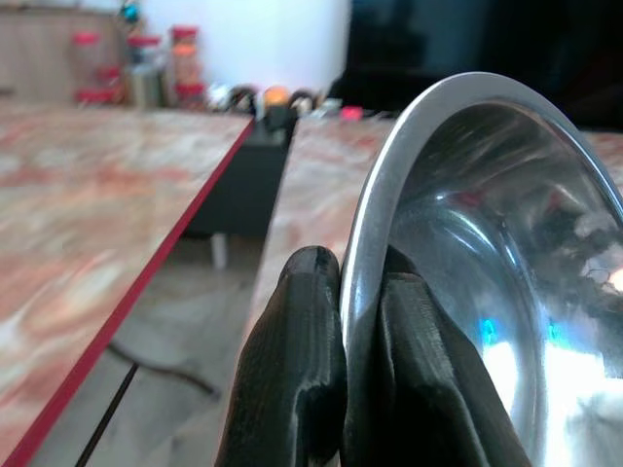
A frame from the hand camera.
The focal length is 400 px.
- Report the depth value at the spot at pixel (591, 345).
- The z-distance from the camera to the spot at pixel (591, 345) is 16.2 centimetres.
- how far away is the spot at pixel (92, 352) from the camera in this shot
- In camera coordinates, the spot at pixel (92, 352) has a depth of 28.0 centimetres.
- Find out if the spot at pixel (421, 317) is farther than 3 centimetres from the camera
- Yes.
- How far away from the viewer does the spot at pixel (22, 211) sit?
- From the lens, the spot at pixel (22, 211) is about 42.9 centimetres away.
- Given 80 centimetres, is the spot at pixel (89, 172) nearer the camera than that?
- Yes.
